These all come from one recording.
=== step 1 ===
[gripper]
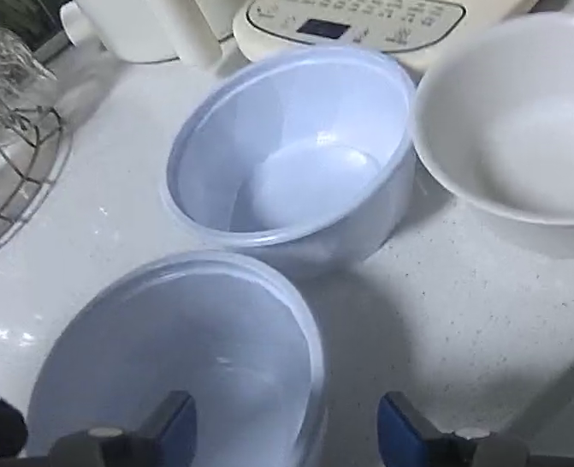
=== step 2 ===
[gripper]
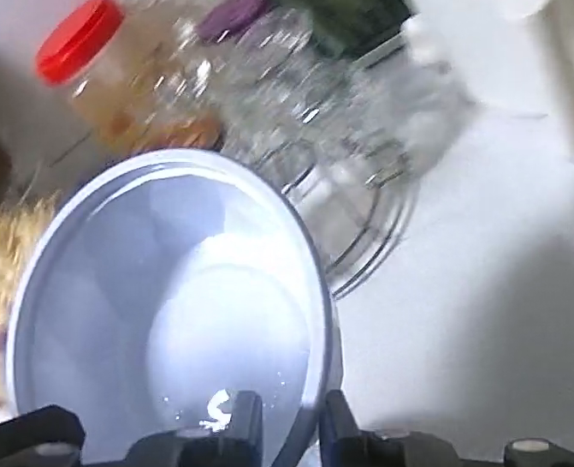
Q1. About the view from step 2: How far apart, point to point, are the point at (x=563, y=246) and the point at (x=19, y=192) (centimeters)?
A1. 47.7cm

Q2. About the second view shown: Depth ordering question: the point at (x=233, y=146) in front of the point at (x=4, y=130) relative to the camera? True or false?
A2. True

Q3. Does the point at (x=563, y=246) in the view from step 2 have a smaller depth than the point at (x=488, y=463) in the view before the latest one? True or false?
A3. False

